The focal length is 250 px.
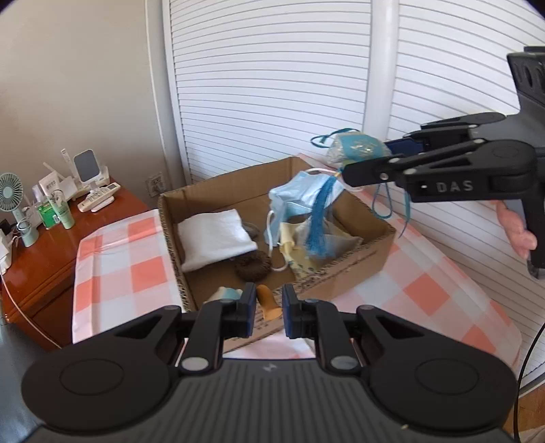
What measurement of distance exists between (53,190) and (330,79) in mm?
700

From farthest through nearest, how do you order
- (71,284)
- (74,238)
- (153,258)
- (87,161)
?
1. (87,161)
2. (74,238)
3. (71,284)
4. (153,258)

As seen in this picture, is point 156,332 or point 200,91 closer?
point 156,332

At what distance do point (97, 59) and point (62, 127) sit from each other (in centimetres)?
25.9

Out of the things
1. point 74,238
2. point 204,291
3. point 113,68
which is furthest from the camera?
point 113,68

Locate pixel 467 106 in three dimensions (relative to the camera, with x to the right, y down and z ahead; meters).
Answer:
(0.335, -0.206, 0.290)

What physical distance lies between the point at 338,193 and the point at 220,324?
31.1cm

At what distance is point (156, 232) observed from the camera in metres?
0.41

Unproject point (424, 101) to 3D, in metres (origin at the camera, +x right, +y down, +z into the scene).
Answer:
(0.274, -0.225, 0.343)

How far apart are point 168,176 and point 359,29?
0.93 metres

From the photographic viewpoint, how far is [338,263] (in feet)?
0.81

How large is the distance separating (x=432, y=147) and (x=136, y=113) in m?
0.96

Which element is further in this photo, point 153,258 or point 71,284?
point 71,284

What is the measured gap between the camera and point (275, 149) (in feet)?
2.25

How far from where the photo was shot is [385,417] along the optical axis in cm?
3.9

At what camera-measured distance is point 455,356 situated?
0.165 feet

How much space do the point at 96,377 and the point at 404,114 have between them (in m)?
0.51

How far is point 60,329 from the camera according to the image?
1.433 feet

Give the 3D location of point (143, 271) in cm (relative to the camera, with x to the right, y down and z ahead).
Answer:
(-18.9, 6.3, 34.9)

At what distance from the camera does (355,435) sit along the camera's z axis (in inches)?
1.41

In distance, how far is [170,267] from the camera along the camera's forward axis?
355mm

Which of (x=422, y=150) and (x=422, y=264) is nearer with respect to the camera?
(x=422, y=150)

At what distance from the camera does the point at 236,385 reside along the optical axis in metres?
0.05
